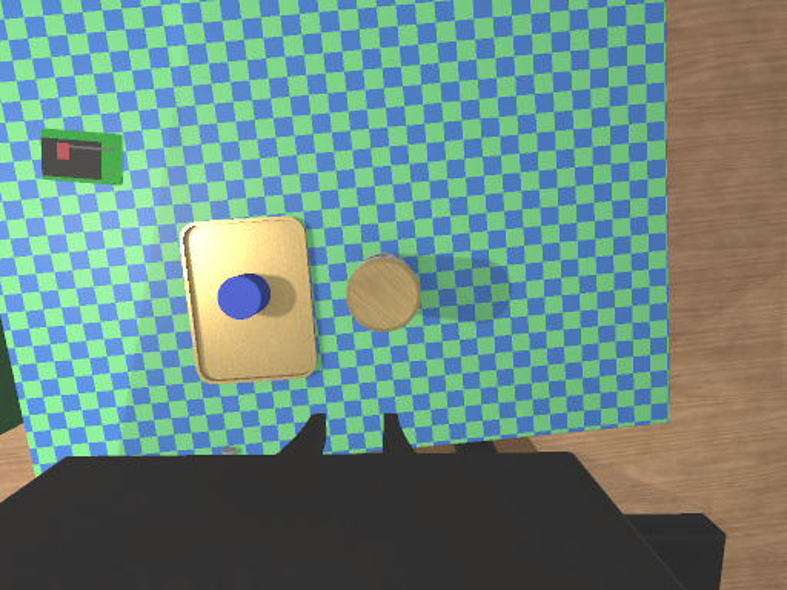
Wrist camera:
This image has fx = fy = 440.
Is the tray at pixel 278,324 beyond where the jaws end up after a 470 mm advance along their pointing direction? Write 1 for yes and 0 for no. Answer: 0
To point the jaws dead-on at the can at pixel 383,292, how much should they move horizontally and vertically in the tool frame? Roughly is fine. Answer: right: 5 mm; up: 1 mm
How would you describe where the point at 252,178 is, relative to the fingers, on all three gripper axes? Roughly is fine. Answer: left: 140 mm; up: 110 mm; forward: 379 mm
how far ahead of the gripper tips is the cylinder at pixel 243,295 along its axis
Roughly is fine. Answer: 333 mm
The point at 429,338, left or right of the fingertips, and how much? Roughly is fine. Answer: right: 57 mm
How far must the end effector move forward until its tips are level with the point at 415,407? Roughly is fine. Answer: 376 mm
